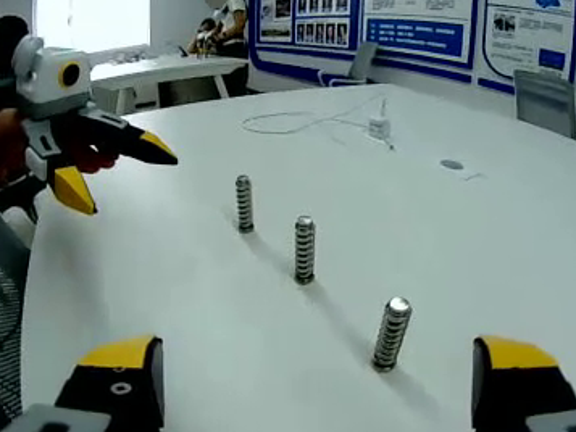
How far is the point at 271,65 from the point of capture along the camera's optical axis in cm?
421.0

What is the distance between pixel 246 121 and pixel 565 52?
6.171ft

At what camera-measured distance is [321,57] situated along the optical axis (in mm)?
3265

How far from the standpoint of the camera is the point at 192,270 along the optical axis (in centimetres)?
29.2

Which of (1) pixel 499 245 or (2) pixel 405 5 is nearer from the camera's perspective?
(1) pixel 499 245

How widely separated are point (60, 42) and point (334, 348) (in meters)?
4.821

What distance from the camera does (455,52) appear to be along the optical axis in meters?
1.955

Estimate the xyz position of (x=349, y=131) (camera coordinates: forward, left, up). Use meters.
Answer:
(0.656, -0.121, 0.168)

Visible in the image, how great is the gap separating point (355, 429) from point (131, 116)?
866 mm

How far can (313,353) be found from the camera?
0.216 metres

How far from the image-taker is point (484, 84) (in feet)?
6.096

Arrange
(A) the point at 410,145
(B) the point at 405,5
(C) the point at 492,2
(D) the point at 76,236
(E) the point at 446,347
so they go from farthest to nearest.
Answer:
1. (B) the point at 405,5
2. (C) the point at 492,2
3. (A) the point at 410,145
4. (D) the point at 76,236
5. (E) the point at 446,347

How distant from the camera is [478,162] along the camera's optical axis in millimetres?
522

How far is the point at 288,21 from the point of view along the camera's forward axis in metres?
3.575

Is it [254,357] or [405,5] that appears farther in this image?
[405,5]

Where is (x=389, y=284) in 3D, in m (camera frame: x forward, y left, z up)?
(0.274, -0.084, -0.059)

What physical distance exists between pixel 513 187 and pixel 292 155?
0.352 metres

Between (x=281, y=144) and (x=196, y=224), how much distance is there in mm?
278

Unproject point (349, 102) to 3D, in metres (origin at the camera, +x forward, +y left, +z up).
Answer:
(0.911, -0.171, 0.320)

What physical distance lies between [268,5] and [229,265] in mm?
4504

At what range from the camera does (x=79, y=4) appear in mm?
3135

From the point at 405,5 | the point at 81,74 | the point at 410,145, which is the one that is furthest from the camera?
the point at 405,5
